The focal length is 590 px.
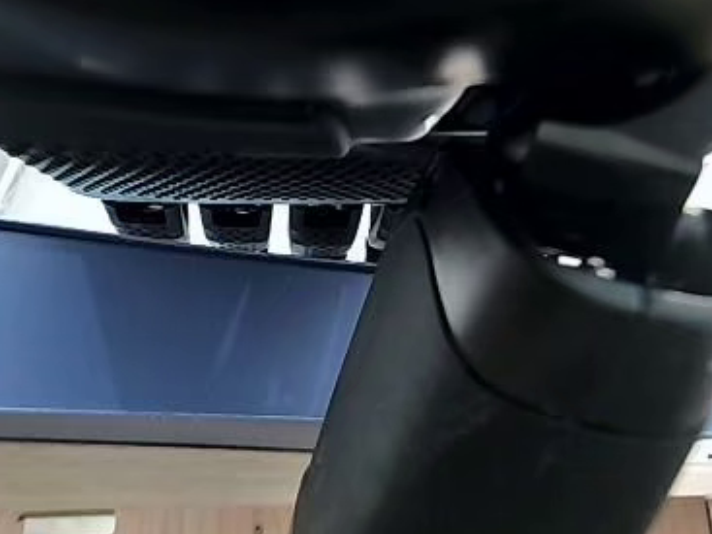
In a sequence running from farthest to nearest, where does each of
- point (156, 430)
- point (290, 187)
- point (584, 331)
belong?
point (156, 430) > point (290, 187) > point (584, 331)

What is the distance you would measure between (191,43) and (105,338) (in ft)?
0.243

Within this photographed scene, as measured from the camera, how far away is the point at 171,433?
140mm

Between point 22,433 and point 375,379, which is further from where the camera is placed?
point 22,433

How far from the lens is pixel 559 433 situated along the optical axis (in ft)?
0.195

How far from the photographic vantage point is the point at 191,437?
15.3cm

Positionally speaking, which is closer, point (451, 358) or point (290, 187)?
point (451, 358)

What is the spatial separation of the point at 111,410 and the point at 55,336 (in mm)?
18

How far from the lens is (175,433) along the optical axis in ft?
0.461

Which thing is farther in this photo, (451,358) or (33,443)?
(33,443)

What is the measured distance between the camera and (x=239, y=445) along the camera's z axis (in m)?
0.175

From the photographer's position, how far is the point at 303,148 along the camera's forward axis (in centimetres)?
6.3

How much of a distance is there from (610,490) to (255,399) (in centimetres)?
7.6

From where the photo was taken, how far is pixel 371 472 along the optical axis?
0.070 meters

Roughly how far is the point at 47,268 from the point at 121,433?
43mm

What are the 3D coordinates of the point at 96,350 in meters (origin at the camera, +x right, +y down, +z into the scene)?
(-0.050, 0.016, 0.109)

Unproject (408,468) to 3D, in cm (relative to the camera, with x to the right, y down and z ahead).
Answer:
(0.6, 2.3, 6.6)

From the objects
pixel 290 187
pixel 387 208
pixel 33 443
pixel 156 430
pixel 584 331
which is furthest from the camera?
pixel 33 443

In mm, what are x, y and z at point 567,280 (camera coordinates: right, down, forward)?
(19, 1, 56)

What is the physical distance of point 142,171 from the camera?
79 millimetres

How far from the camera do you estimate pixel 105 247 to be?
0.385 ft

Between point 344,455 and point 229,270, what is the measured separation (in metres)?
0.066
